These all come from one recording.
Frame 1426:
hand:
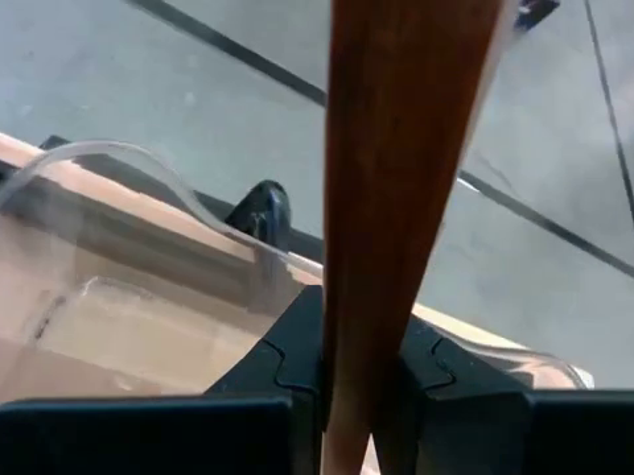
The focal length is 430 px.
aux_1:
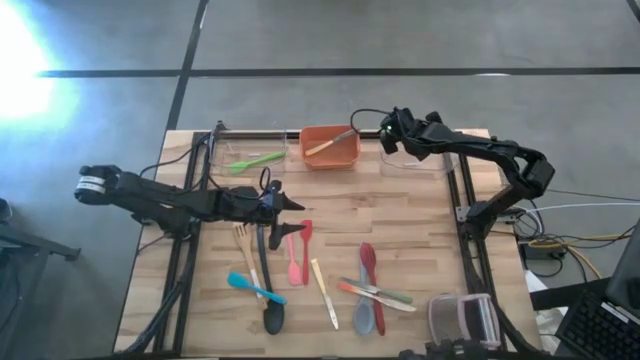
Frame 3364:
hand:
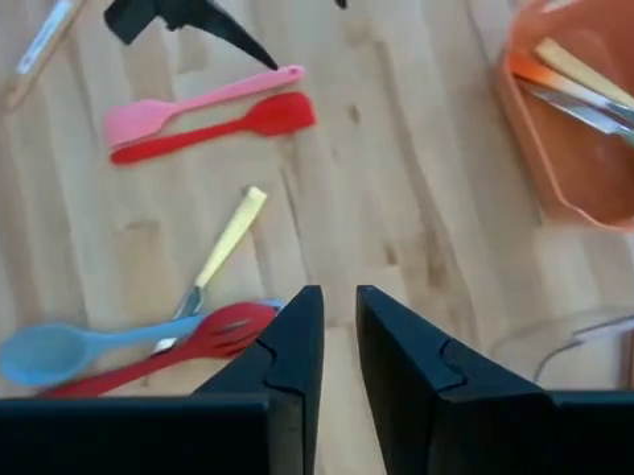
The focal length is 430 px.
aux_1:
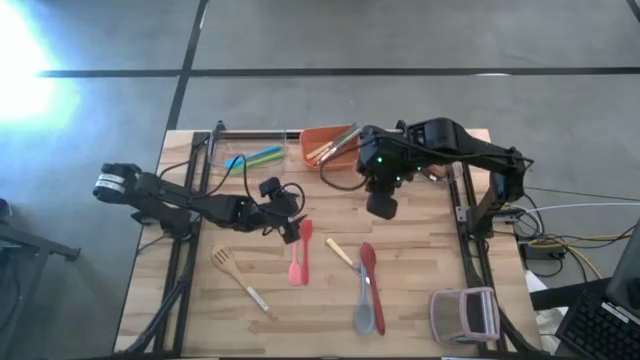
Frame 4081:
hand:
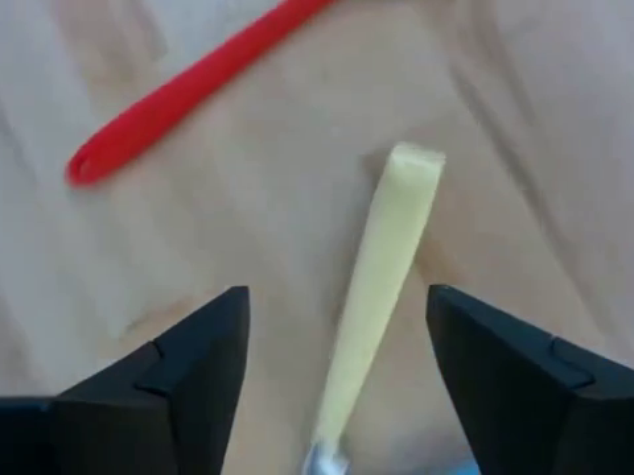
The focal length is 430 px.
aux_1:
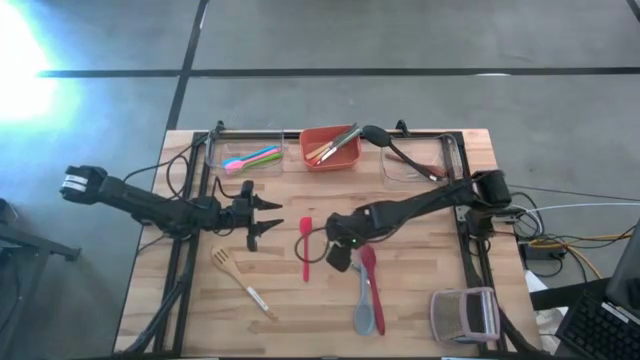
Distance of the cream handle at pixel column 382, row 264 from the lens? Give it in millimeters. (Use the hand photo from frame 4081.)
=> The photo places the cream handle at pixel column 382, row 264 at a depth of 150 mm.
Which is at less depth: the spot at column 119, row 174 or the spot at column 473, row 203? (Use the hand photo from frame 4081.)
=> For the spot at column 119, row 174 versus the spot at column 473, row 203, closer to the camera is the spot at column 473, row 203.
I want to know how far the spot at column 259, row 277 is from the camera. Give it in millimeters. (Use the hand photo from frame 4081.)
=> The estimated depth of the spot at column 259, row 277 from the camera is 172 mm.
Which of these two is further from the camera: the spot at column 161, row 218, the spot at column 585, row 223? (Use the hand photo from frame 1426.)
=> Depth comparison of the spot at column 161, row 218 and the spot at column 585, row 223: the farther is the spot at column 585, row 223.
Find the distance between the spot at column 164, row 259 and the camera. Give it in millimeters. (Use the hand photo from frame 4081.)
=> The range from the camera to the spot at column 164, row 259 is 182 mm.
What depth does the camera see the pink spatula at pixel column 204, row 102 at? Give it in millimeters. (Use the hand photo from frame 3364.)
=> The distance from the camera to the pink spatula at pixel column 204, row 102 is 434 mm.
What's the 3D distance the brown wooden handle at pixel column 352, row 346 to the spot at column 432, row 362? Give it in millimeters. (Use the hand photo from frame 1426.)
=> Taking depth into account, the brown wooden handle at pixel column 352, row 346 and the spot at column 432, row 362 are 13 mm apart.
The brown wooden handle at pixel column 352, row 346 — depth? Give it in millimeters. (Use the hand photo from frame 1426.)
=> The depth at the brown wooden handle at pixel column 352, row 346 is 69 mm.
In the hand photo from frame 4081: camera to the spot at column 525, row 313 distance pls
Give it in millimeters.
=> The distance between the lens and the spot at column 525, row 313 is 149 mm.
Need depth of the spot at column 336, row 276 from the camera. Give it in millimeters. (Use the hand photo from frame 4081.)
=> In camera coordinates, the spot at column 336, row 276 has a depth of 165 mm.
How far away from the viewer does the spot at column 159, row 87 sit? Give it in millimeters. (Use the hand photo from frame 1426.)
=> The camera is separated from the spot at column 159, row 87 by 1289 mm.
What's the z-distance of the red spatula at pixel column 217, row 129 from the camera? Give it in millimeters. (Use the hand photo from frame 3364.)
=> From the lens, the red spatula at pixel column 217, row 129 is about 430 mm away.
